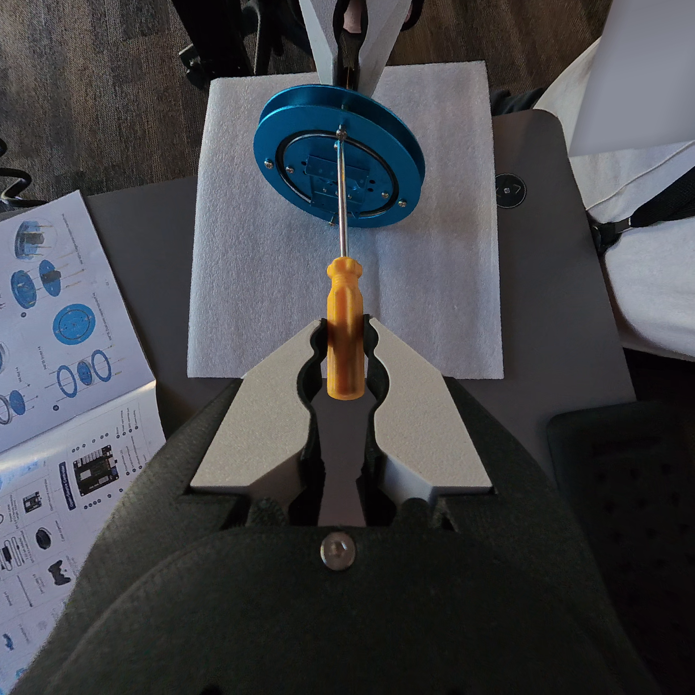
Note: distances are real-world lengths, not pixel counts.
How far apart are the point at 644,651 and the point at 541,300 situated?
26.5 cm

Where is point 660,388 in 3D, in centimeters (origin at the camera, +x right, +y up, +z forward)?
(35.2, -4.6, 32.9)

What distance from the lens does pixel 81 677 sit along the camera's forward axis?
0.125 feet

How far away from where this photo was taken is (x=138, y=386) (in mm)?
267

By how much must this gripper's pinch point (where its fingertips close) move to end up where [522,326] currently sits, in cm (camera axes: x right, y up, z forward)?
(15.5, 0.4, 10.5)

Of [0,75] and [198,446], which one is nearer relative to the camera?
[198,446]

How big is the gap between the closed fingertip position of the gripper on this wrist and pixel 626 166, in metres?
0.265

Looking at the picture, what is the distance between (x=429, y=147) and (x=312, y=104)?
0.166 m

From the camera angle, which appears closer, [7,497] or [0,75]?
[7,497]

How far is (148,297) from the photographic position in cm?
27.7

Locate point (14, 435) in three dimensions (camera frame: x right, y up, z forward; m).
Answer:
(-0.302, -0.080, 0.264)

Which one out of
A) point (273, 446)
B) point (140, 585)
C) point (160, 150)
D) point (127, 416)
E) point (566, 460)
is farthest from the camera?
point (160, 150)

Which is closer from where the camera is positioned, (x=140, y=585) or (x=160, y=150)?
(x=140, y=585)

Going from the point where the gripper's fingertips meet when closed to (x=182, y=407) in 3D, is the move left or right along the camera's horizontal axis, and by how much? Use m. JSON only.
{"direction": "left", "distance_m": 0.149}

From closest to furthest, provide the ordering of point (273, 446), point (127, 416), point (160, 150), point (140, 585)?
point (140, 585) → point (273, 446) → point (127, 416) → point (160, 150)

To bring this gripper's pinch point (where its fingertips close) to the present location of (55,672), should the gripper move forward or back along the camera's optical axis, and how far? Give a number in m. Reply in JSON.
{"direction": "back", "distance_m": 0.112}

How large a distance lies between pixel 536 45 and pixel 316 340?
5.226 ft

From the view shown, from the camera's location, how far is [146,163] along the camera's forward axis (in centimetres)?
106.9

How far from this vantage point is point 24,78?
1127 millimetres

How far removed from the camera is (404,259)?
0.872 ft

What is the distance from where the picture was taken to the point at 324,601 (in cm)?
4.5

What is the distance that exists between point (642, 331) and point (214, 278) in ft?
1.249

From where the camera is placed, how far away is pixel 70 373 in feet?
0.879

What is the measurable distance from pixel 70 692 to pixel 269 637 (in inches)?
0.97

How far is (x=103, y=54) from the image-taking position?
1.120 meters

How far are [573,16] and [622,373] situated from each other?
157.3 centimetres

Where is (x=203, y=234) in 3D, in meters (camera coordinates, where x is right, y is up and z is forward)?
(-0.137, 0.108, 0.277)
